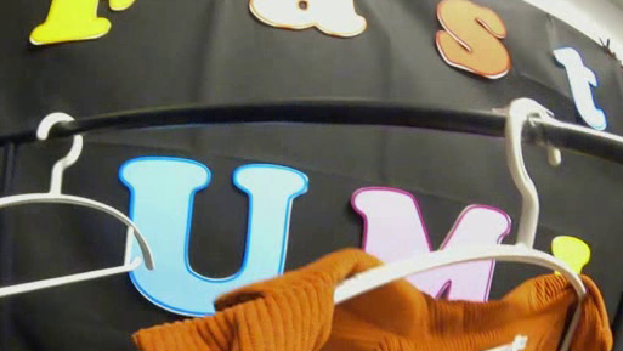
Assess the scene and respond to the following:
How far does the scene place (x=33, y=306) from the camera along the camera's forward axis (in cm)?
57.9

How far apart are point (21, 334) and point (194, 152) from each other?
568mm

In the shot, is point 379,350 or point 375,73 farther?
point 375,73

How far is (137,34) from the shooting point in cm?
70.4

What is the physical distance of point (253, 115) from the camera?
0.881ft

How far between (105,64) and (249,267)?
0.54 metres

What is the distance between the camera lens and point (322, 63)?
0.76 metres

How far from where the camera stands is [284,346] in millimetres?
113

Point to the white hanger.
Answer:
[468, 262]

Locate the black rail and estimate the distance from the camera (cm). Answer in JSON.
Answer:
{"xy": [322, 114], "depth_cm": 25.2}

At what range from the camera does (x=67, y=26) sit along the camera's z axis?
0.68 m

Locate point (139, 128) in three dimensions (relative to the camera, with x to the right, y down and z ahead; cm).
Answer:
(-14.4, -5.2, 31.2)

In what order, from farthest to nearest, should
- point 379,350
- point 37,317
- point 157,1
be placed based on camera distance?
point 157,1, point 37,317, point 379,350

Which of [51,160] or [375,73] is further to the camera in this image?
[375,73]

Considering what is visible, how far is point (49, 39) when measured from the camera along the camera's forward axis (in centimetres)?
66.7

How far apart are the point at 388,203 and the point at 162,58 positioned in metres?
0.53

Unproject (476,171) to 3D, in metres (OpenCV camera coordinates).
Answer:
(0.344, -0.029, 0.755)

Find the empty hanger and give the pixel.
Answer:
(0, 244)

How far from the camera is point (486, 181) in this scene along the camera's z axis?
2.482 feet

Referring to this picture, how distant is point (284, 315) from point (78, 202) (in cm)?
33.8
